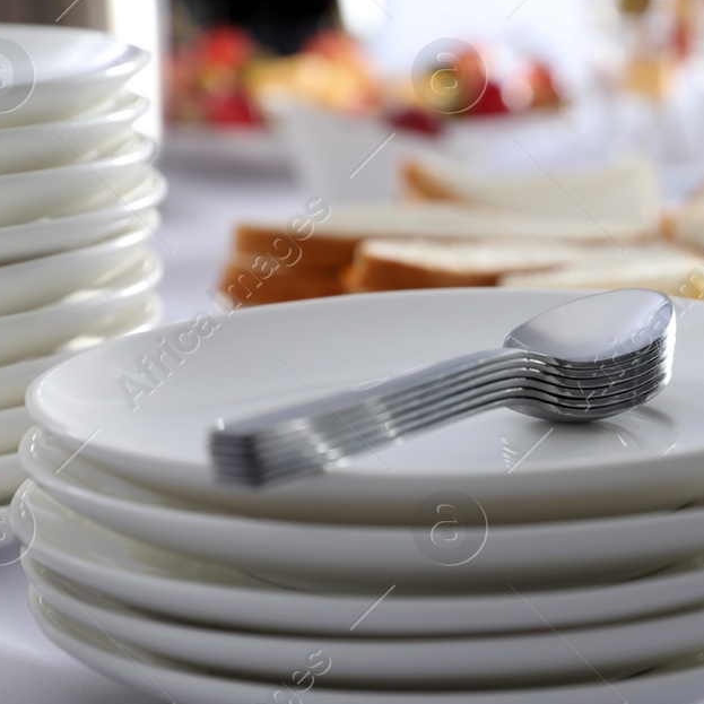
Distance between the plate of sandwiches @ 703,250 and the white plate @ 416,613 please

33.3 cm

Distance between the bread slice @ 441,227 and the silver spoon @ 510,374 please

29.8 cm

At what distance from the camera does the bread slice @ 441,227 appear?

79.4 cm

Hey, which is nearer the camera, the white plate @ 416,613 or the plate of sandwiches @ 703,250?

the white plate

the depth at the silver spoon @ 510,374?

50.2 cm

